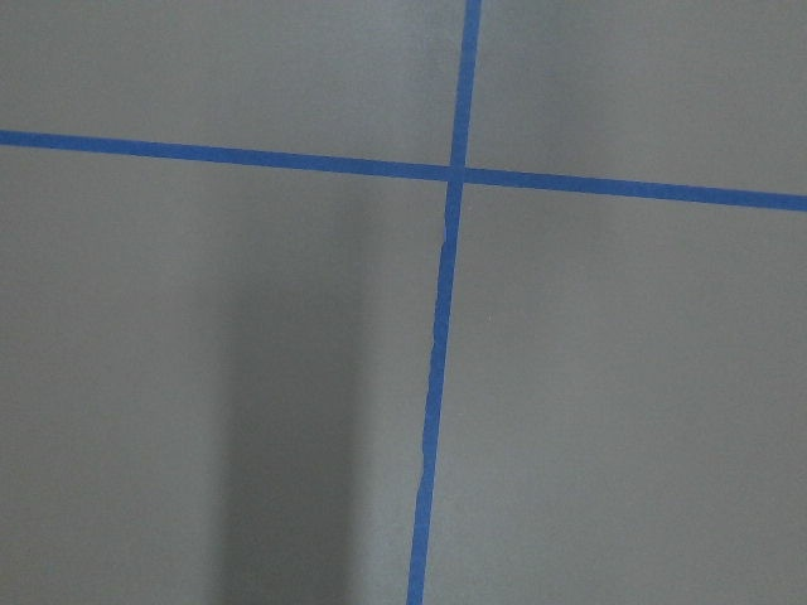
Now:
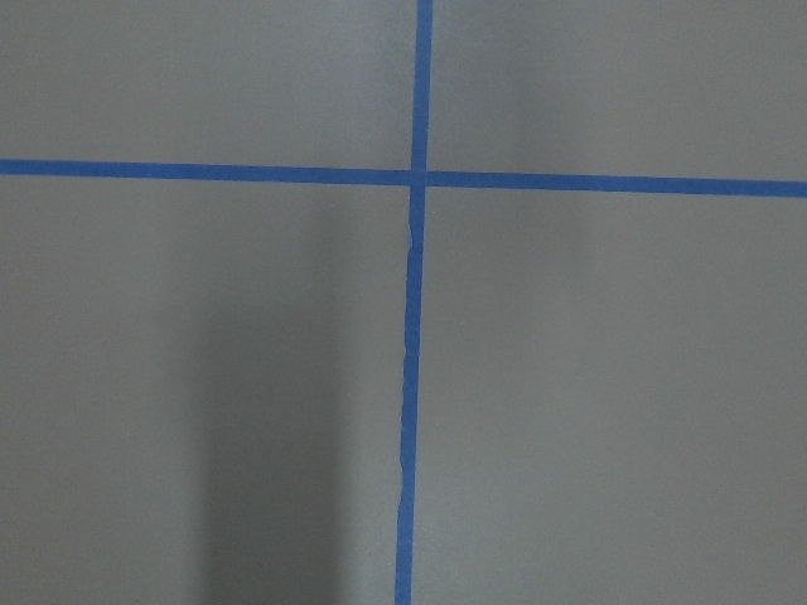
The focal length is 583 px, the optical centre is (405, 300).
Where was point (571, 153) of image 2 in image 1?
[608, 158]
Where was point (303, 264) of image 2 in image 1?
[339, 251]
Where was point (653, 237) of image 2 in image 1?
[684, 246]
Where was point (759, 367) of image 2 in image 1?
[779, 379]
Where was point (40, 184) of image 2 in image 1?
[91, 159]
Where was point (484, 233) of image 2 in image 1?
[517, 232]
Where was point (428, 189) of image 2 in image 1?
[465, 186]
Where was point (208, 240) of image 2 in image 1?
[249, 223]
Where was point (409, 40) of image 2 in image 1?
[455, 38]
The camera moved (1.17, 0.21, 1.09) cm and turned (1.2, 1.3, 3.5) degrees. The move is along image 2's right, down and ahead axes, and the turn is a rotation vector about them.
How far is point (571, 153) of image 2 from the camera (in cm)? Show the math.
Same point in image 1: (608, 158)
Lens distortion: small
Corrected for the turn = (608, 158) rotated by (-1.2, -1.3, -3.5) degrees = (584, 160)
Disparity in x = 584 - 571 = 13 px
Pixels from centre = 584 - 405 = 179 px
Depth = (focal length * move right - pixels from centre * move ahead) / disparity = (583 * 1.17 - 179 * 1.09) / 13 = (682.11 - 195.11) / 13 = 487 / 13 = 37.5 cm
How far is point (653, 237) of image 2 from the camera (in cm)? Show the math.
Same point in image 1: (684, 246)
Lens distortion: small
Corrected for the turn = (684, 246) rotated by (-1.2, -1.3, -3.5) degrees = (664, 242)
Disparity in x = 664 - 653 = 11 px
Pixels from centre = 664 - 405 = 259 px
Depth = (focal length * move right - pixels from centre * move ahead) / disparity = (583 * 1.17 - 259 * 1.09) / 11 = (682.11 - 282.31) / 11 = 399.8 / 11 = 36.3 cm
